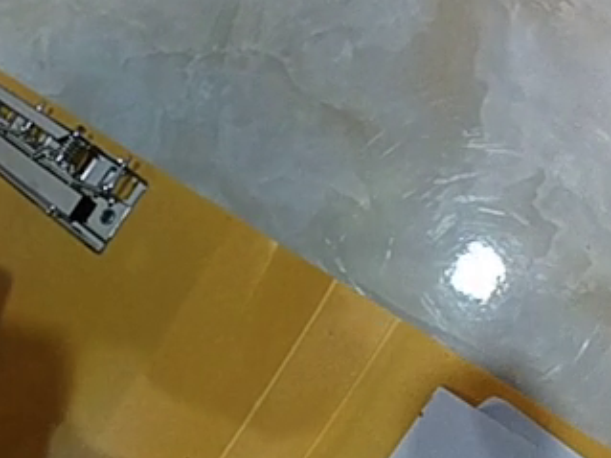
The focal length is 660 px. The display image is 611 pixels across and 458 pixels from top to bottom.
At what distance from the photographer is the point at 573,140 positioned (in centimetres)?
17.9

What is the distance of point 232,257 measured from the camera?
0.197 m

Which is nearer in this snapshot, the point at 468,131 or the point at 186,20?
the point at 468,131

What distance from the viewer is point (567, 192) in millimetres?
177

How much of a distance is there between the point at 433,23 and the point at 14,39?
0.167m

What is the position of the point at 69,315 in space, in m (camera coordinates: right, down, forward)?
(-0.078, 0.030, 0.208)

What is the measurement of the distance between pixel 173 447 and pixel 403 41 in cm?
14.4

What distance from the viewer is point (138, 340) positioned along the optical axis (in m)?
0.200

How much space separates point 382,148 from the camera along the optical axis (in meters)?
0.194

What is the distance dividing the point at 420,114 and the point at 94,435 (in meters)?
0.144

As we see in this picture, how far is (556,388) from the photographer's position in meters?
0.168

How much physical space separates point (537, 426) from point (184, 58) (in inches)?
6.38

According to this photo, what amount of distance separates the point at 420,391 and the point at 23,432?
5.25 inches

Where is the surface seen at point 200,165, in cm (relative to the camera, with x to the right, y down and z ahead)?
(-3.4, -2.0, 20.8)

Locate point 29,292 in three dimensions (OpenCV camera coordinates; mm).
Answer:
(-96, 23, 214)

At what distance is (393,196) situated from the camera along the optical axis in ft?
0.625

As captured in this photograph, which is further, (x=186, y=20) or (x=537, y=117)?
(x=186, y=20)

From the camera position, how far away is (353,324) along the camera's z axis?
0.184 m

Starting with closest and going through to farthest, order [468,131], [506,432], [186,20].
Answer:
[506,432], [468,131], [186,20]

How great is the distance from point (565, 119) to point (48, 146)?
17.5cm

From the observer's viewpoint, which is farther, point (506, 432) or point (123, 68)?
point (123, 68)

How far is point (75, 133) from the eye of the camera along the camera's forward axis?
8.60 inches

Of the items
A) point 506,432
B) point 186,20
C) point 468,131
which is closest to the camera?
point 506,432
